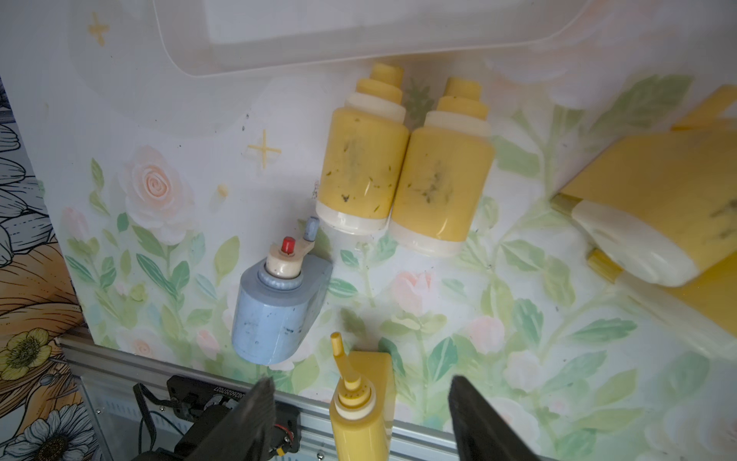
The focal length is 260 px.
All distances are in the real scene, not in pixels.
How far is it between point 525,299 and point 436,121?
17.4 centimetres

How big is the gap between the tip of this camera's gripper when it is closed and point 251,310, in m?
0.122

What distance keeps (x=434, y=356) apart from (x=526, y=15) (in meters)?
0.268

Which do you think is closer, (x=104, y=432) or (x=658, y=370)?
(x=658, y=370)

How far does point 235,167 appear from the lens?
9.77 inches

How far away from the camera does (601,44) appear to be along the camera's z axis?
0.166 m

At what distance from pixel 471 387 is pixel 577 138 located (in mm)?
191

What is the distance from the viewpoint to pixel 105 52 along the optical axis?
0.791ft

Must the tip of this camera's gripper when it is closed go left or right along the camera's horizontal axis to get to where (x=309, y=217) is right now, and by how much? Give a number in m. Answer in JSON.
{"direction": "left", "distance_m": 0.048}

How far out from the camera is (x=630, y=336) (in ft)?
0.715

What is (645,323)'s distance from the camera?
0.212m

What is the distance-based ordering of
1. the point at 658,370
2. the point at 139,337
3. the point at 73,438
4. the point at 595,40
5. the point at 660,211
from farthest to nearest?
the point at 73,438 → the point at 139,337 → the point at 658,370 → the point at 595,40 → the point at 660,211

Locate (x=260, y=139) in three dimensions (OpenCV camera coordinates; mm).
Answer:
(-92, -85, 234)

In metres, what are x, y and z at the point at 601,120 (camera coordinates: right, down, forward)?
(0.166, -0.077, 0.178)

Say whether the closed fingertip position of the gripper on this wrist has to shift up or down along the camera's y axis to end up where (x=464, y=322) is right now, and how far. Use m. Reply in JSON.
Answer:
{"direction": "down", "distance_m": 0.023}

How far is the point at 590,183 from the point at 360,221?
0.155 metres

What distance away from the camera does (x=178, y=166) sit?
262mm

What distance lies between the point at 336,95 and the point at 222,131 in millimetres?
114

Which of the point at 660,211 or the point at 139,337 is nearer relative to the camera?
the point at 660,211

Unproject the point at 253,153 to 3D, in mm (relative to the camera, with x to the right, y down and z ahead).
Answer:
(-101, -74, 240)

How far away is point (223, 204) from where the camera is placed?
0.263 metres

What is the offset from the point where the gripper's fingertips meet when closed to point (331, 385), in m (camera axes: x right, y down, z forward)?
(-0.038, 0.113, 0.215)

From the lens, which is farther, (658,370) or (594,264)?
(658,370)

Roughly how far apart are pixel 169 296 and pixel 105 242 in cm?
9.9

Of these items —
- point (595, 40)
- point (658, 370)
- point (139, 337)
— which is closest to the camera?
point (595, 40)

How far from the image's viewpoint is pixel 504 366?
0.822ft

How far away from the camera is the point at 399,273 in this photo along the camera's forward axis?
245 millimetres
